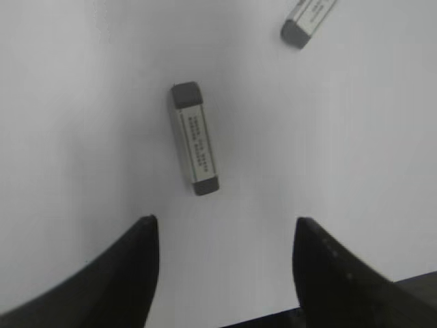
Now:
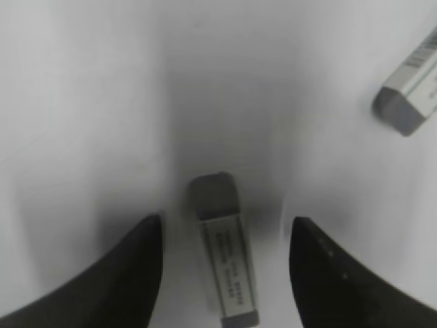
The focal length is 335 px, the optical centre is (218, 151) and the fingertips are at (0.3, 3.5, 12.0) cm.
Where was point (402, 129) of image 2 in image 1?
[298, 44]
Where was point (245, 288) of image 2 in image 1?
[208, 158]
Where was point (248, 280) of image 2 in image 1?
[210, 153]
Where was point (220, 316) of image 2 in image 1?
[192, 181]
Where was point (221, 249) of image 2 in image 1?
[192, 129]
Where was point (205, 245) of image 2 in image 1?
[182, 126]
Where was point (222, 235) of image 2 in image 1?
[192, 119]
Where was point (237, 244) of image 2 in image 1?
[202, 126]
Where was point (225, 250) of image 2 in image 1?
[194, 130]
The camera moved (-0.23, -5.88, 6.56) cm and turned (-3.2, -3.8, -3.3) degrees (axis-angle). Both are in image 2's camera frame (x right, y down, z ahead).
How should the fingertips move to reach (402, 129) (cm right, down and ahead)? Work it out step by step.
Match in image 1: (298, 44)
Lens distortion: small
Without the rotation = (298, 44) rotated by (3.2, 3.8, 3.3) degrees = (331, 26)
Shift in y = 26 - 129 = -103 px
Pixels from centre = 26 - 151 = -125 px
Depth = (focal length · move down - pixels from centre · move ahead) / shift = (335 · (-5.88) - (-125) · 6.56) / (-103) = (-1969.8 - (-820)) / (-103) = -1149.8 / (-103) = 11.2 cm
Right of the camera = (x - centre x) · depth / focal length = (402 - 218) · 11.2 / 335 = 6.2 cm
Down from the camera = (y - centre y) · depth / focal length = (129 - 151) · 11.2 / 335 = -0.7 cm
Offset = (right, down, depth) - fingertips = (6.2, -0.7, 11.2) - (0.3, 3.5, 12.0) = (5.9, -4.2, -0.8) cm
If I closed now, would that point be between the fingertips? no
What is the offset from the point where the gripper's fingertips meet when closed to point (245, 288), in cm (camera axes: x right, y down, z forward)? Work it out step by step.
Match in image 1: (208, 158)
Lens distortion: small
Without the rotation = (208, 158) rotated by (3.2, 3.8, 3.3) degrees = (230, 139)
Shift in y = 139 - 288 = -149 px
Pixels from centre = 139 - 151 = -12 px
Depth = (focal length · move down - pixels from centre · move ahead) / shift = (335 · (-5.88) - (-12) · 6.56) / (-149) = (-1969.8 - (-78.72)) / (-149) = -1891.08 / (-149) = 12.7 cm
Right of the camera = (x - centre x) · depth / focal length = (245 - 218) · 12.7 / 335 = 1.0 cm
Down from the camera = (y - centre y) · depth / focal length = (288 - 151) · 12.7 / 335 = 5.2 cm
Offset = (right, down, depth) - fingertips = (1.0, 5.2, 12.7) - (0.3, 3.5, 12.0) = (0.7, 1.7, 0.7) cm
If I closed now, would that point be between the fingertips? maybe
